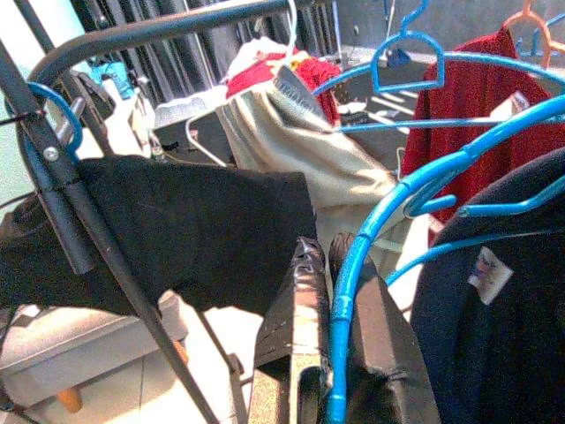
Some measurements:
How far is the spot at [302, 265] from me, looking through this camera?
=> 82 mm from the camera.
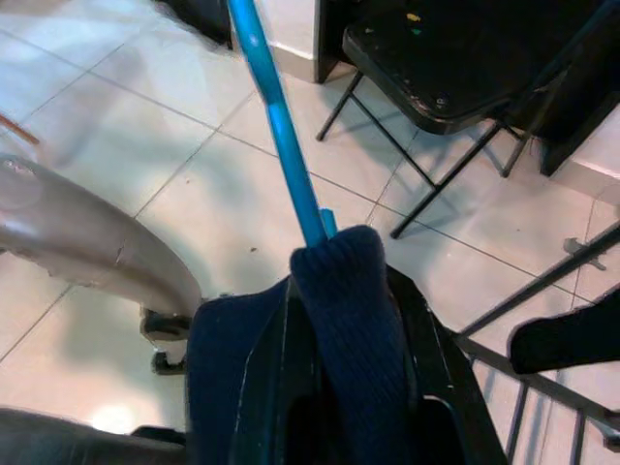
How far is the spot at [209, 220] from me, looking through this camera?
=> 918 mm from the camera.
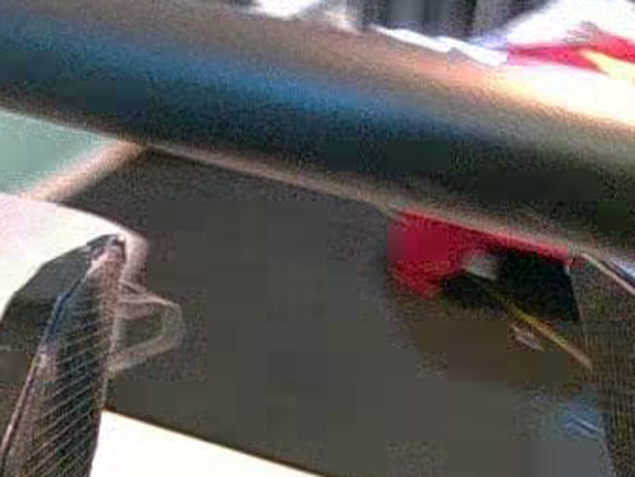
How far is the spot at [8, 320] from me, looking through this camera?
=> 86 mm from the camera.
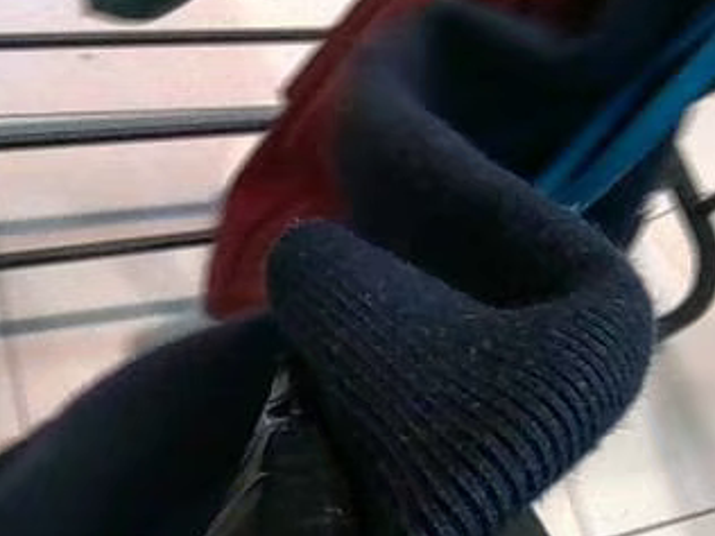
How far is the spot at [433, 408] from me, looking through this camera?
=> 70 mm from the camera.
